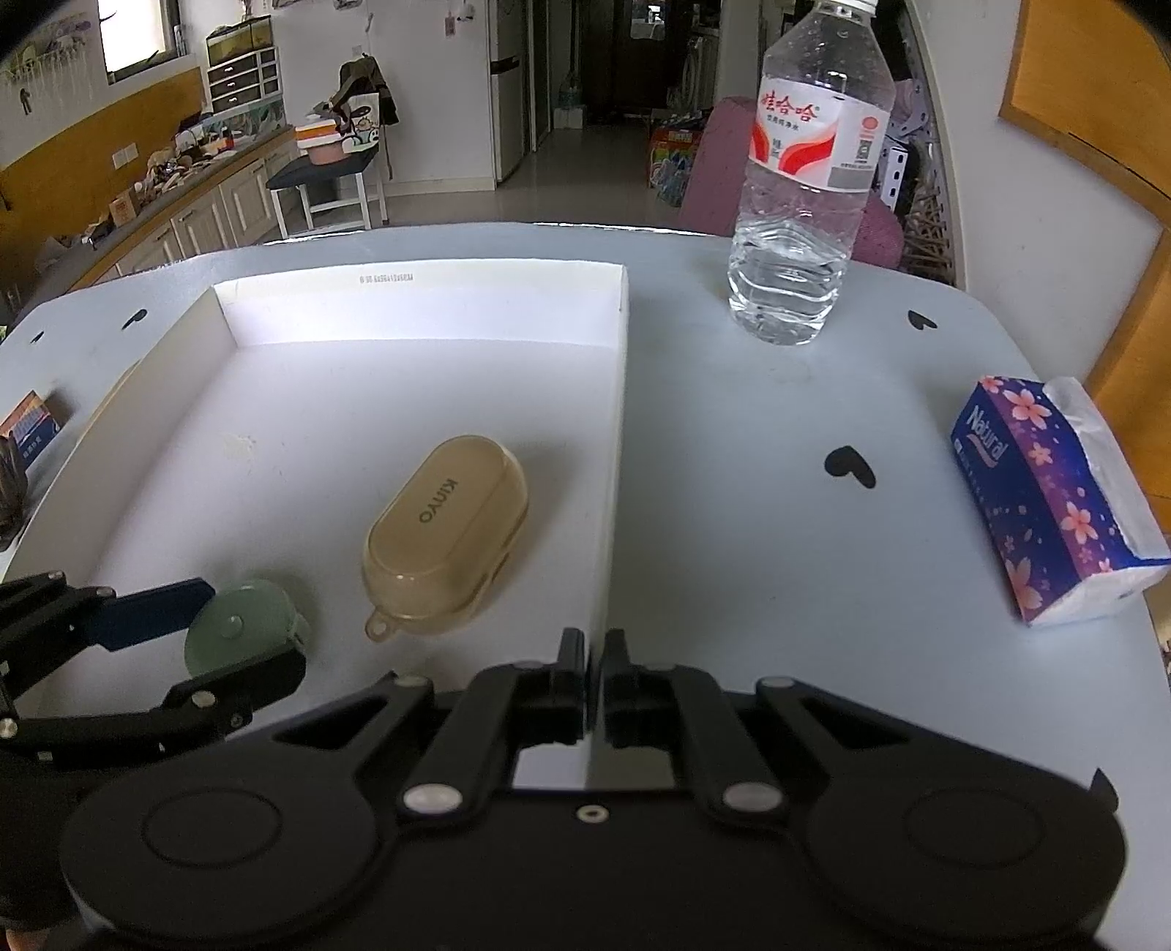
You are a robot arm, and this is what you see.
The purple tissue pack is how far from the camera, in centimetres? 17.1 centimetres or so.
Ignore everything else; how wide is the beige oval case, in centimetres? It's about 4.4 centimetres across.
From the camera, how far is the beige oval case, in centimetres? Roughly 17.0 centimetres.
